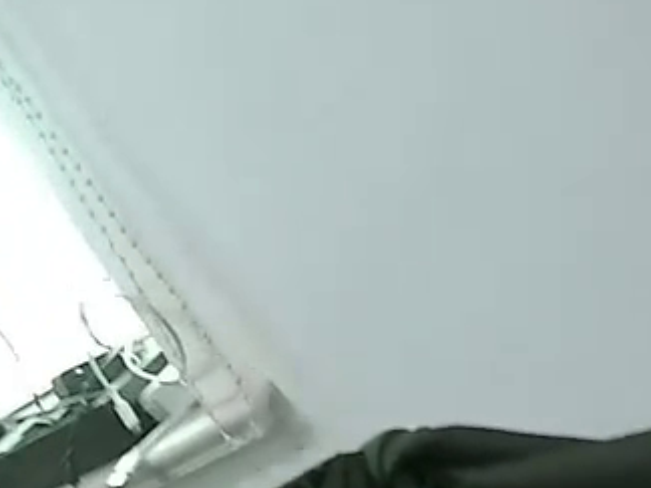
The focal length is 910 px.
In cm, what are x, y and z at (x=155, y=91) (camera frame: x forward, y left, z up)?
(64.7, 11.4, 10.3)

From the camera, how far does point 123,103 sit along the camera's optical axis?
657 mm

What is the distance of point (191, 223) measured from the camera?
0.68 m

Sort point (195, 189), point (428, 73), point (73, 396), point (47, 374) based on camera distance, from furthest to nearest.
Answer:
point (47, 374)
point (73, 396)
point (195, 189)
point (428, 73)

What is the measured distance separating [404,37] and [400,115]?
49 mm

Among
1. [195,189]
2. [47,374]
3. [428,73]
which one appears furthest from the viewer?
[47,374]

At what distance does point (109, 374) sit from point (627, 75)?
520mm

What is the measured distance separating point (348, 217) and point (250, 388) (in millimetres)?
166

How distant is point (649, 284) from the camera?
57.9cm

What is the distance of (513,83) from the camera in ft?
1.86

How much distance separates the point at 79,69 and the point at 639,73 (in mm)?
375

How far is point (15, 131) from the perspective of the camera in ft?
2.25

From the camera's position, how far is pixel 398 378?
0.67 m

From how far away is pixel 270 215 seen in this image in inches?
25.70

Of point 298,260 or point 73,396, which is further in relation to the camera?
point 73,396

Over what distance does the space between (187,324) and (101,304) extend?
0.22m

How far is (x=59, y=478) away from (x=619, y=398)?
1.720 feet

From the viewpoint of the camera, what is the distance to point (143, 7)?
62.9 cm

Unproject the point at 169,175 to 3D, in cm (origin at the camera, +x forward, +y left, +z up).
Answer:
(66.7, 10.9, 4.7)

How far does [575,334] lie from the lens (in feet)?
2.00

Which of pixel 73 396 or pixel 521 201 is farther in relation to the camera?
pixel 73 396

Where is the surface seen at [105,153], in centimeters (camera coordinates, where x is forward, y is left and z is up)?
(67.6, 15.4, 6.3)
